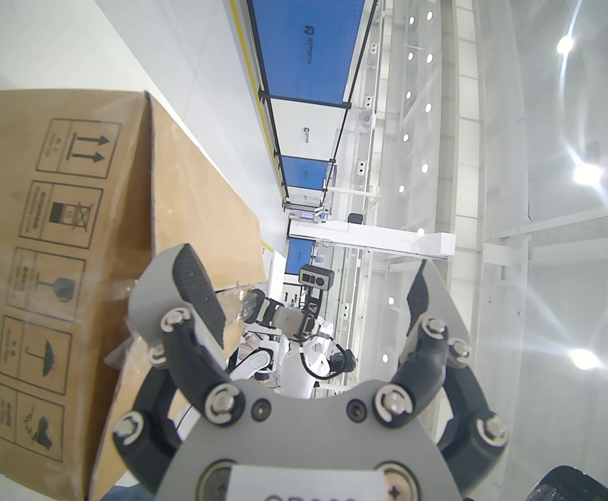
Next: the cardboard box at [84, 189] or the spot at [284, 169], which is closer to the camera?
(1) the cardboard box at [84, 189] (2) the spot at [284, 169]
(1)

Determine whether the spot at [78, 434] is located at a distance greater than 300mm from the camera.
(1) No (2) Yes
(1)

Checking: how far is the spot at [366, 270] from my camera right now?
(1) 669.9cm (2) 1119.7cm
(1)

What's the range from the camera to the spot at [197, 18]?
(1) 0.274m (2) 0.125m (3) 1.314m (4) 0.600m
(3)

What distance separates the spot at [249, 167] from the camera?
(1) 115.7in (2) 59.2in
(1)

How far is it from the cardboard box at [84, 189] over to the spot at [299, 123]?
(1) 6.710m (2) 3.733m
(2)

